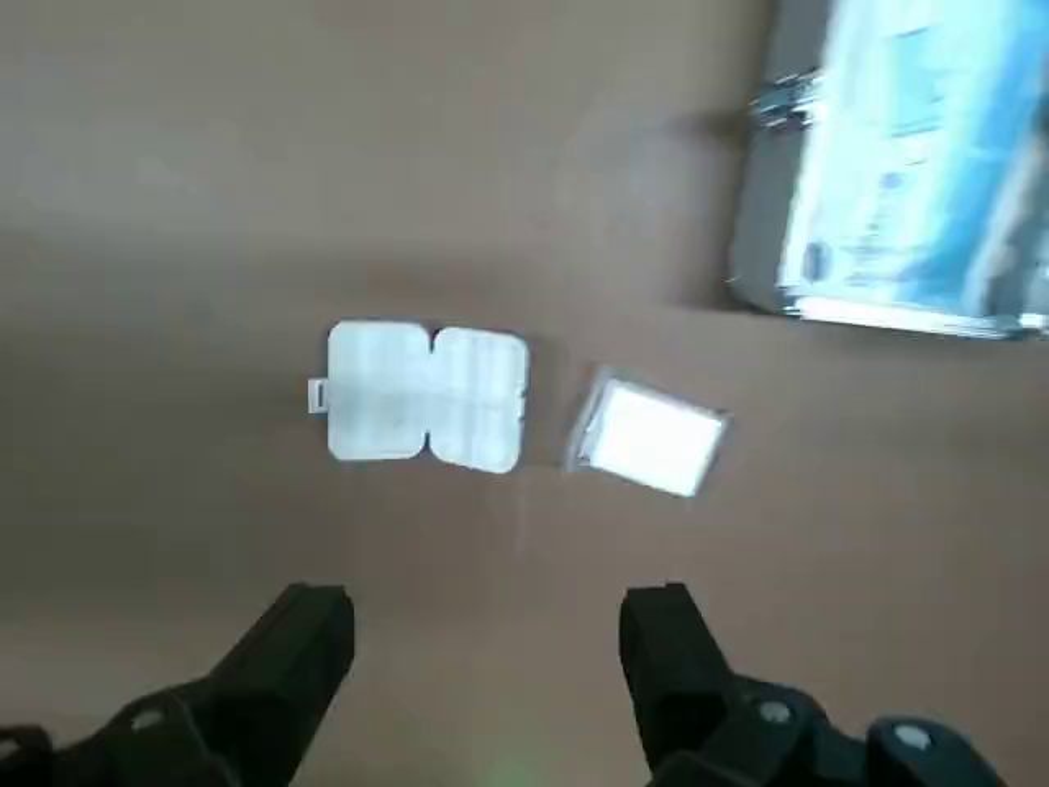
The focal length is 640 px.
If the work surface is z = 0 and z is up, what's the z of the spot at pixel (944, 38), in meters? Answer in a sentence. It's 0.095 meters up.
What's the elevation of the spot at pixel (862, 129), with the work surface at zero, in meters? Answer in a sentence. It's 0.089 meters up.
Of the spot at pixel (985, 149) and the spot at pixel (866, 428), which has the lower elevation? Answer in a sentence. It's the spot at pixel (866, 428).
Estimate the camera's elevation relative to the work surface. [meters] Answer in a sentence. The camera is at 0.514 meters.
